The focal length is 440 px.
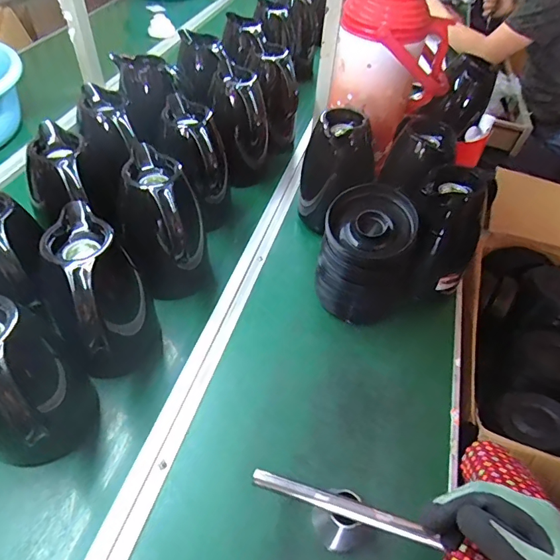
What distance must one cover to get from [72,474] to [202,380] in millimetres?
187

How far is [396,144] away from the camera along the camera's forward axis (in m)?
0.741

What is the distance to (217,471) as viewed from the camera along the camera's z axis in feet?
1.730

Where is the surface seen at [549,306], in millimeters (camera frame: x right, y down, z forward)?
(484, 48, 793)

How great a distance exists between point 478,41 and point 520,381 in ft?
3.657

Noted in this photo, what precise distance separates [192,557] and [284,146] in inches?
32.29

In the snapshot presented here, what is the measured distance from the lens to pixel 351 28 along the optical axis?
2.528ft

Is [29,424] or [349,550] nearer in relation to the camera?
[29,424]

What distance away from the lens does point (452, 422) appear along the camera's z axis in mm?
581

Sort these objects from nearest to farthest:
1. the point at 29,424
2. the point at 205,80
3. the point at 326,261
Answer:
1. the point at 29,424
2. the point at 326,261
3. the point at 205,80

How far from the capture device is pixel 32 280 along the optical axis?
517 mm

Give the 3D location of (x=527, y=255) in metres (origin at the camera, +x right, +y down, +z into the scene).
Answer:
(0.500, -0.049, 0.892)

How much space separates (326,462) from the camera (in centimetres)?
54.2

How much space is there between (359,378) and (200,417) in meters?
0.219

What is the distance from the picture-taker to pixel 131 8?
1672 millimetres

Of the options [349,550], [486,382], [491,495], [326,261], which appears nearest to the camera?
[491,495]

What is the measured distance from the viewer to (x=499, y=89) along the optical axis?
4.960 ft

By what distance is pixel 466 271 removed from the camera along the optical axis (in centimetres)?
75.3

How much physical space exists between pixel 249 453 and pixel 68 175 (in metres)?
0.435

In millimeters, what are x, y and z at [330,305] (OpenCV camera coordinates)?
(77, 39, 670)

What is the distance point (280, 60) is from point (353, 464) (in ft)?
2.505

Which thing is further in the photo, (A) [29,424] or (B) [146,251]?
(B) [146,251]

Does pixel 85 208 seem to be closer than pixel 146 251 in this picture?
Yes
